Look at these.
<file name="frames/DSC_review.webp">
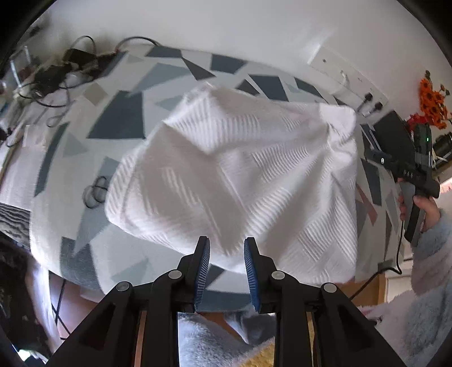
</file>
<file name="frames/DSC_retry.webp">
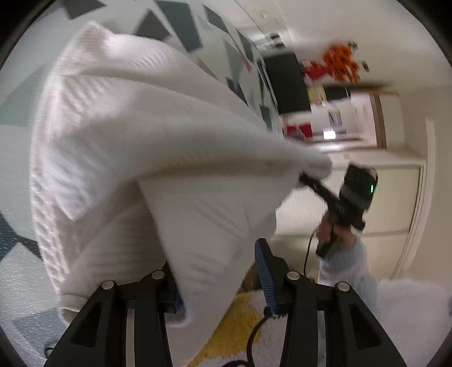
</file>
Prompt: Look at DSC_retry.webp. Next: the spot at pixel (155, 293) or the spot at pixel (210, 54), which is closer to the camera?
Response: spot at pixel (155, 293)

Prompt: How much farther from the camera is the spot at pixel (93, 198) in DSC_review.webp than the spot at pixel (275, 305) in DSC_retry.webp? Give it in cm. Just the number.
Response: 13.2

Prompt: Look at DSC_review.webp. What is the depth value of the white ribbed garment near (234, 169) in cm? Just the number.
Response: 22.3

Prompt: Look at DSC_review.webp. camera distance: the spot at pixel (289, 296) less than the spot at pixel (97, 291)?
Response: Yes.

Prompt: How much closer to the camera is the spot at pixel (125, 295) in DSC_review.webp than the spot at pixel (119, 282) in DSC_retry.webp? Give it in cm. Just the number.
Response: 3.3

